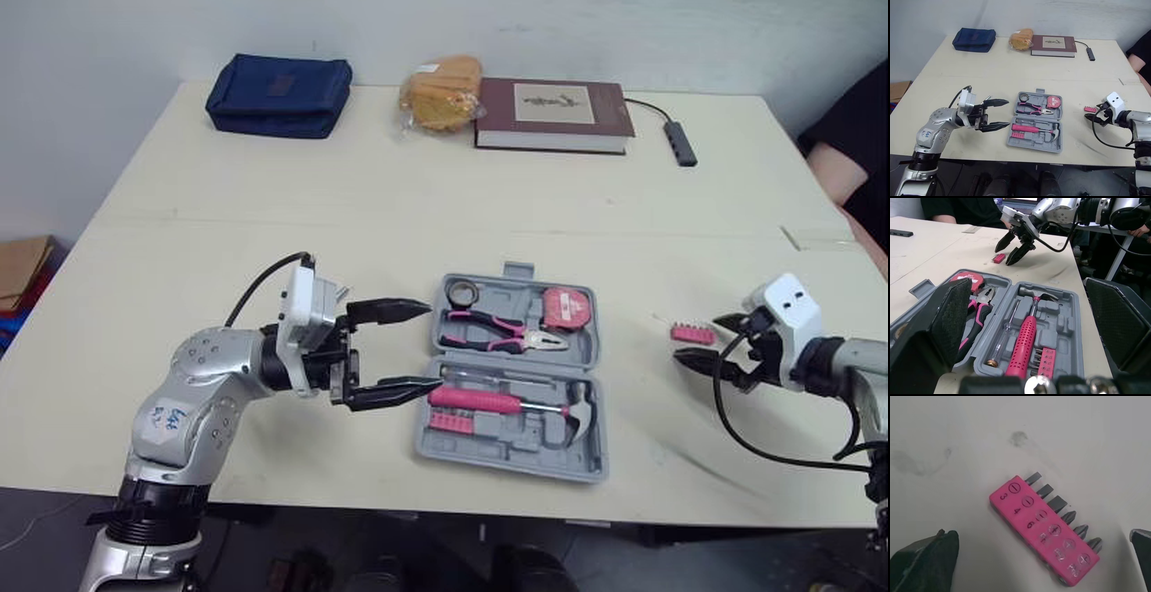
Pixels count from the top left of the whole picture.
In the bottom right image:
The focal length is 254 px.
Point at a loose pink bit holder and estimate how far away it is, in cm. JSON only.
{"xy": [1043, 529], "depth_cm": 10.1}
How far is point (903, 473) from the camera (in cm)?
11.4
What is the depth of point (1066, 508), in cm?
11.5
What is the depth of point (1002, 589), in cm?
10.0
